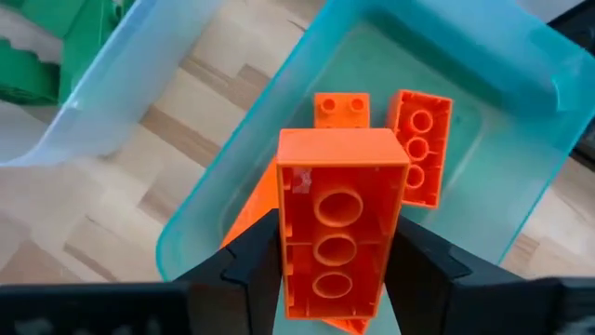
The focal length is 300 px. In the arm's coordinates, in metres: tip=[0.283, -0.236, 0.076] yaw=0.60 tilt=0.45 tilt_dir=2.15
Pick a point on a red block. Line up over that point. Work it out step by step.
Red block: at (341, 228)
Spot straight below the gripper: (331, 219)
Error right in the picture ≈ 0.001 m
Error up in the picture ≈ -0.001 m
Picture right, in the arm's axes = (cos(yaw), sin(yaw)) = (cos(0.60), sin(0.60)) = (0.825, 0.565)
Picture up, in the arm's axes = (-sin(yaw), cos(yaw)) = (-0.565, 0.825)
Move = error right · picture right + error up · picture up = 0.001 · (0.825, 0.565) + (-0.001) · (-0.565, 0.825) = (0.001, 0.000) m
Target = tip + move = (0.283, -0.236) + (0.001, 0.000) = (0.284, -0.236) m
Distance to move = √(0.001² + 0.000²) = 0.001 m
Lined up to begin with (within 0.02 m)? 0.001 < 0.02, so yes
